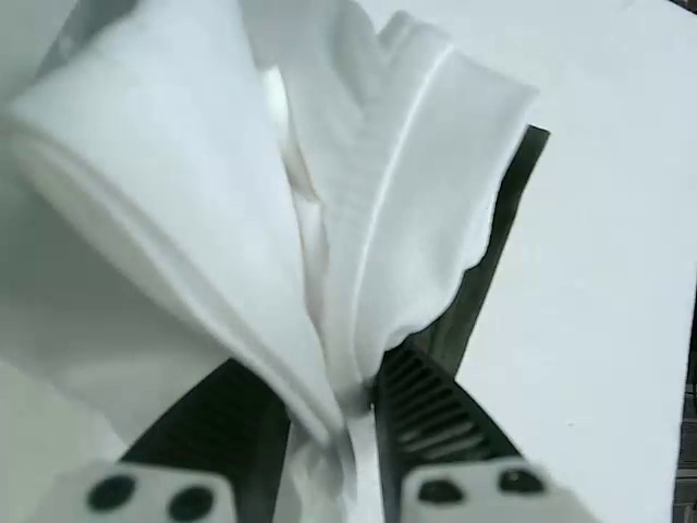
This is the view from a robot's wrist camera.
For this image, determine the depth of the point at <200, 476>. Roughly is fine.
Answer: 8cm
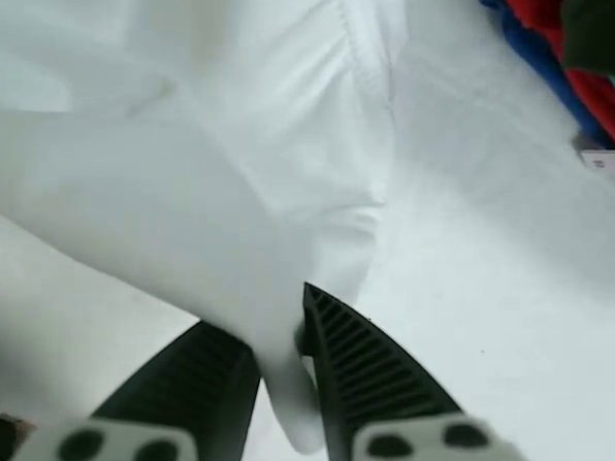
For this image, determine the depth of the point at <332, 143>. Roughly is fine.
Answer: 16cm
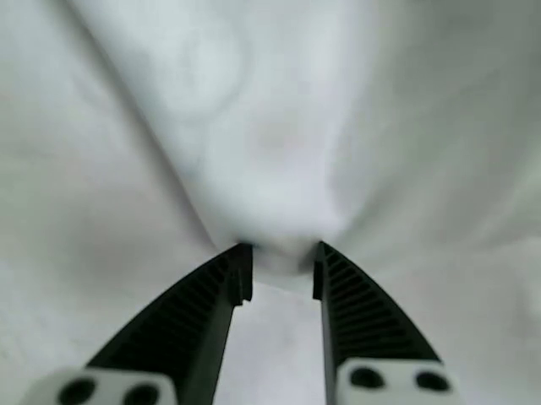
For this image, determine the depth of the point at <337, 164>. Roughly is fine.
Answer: 13cm
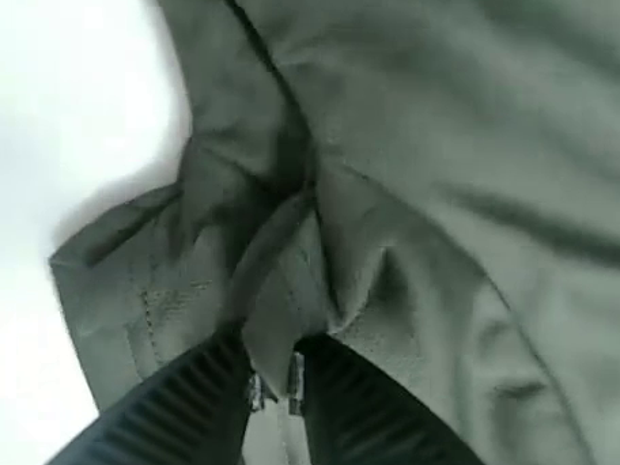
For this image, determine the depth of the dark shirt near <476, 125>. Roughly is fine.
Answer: 13cm
